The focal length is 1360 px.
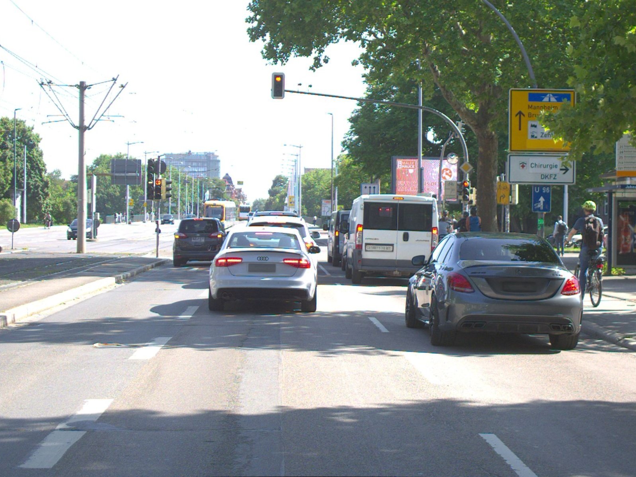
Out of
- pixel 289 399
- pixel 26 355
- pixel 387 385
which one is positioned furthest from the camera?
pixel 26 355

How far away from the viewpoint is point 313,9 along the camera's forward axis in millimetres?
38629

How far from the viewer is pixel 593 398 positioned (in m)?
12.2

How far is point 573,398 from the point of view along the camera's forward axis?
12.3 meters

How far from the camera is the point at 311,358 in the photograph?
15.0m

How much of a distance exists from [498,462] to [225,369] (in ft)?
17.6

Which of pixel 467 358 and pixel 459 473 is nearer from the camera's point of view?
pixel 459 473

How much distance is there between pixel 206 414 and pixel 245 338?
6971 millimetres

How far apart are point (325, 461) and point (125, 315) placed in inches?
523

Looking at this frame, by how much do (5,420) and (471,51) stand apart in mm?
29767

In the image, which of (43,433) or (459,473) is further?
(43,433)

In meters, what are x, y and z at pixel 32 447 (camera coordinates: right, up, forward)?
(-1.91, -1.39, 9.10)

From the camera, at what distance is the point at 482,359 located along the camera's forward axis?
15692 millimetres

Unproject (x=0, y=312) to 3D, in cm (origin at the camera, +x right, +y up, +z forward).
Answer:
(-484, -112, 2075)

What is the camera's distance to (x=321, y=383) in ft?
41.7

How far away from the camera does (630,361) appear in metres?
16.1

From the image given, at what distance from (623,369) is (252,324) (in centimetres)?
673

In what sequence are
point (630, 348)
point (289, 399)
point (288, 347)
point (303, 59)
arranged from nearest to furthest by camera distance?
1. point (289, 399)
2. point (288, 347)
3. point (630, 348)
4. point (303, 59)

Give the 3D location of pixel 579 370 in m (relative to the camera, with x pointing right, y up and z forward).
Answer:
(2.80, -1.41, 14.63)

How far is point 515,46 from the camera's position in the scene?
1486 inches

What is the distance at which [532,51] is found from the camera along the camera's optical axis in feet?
128

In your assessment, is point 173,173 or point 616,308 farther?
point 173,173

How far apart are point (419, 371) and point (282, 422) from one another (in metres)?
3.84
